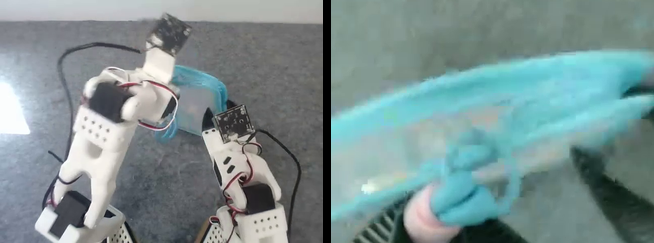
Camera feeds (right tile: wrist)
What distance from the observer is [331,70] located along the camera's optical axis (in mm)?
272

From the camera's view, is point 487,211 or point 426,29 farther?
point 426,29

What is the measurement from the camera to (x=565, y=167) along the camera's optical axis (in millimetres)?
289

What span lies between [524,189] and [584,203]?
0.047 meters

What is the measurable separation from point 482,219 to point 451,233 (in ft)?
0.033

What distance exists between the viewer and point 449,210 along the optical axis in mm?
99

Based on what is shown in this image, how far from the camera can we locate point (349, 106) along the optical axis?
27.2 cm

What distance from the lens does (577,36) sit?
0.297 m

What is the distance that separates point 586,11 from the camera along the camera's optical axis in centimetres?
29.9

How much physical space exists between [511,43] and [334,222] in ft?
0.626

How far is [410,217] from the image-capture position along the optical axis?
0.341ft

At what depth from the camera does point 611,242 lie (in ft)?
0.957

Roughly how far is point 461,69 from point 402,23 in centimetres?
5.6

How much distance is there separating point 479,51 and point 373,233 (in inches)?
8.17

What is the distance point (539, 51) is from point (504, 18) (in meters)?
0.036

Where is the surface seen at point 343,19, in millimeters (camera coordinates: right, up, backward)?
(-112, 77, -275)

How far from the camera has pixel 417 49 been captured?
11.01 inches

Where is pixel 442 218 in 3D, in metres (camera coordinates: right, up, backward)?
(-0.014, -0.026, -0.099)

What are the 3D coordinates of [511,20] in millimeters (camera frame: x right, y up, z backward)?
(14, 76, -291)

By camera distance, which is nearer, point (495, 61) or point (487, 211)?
point (487, 211)

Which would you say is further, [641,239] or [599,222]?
[599,222]
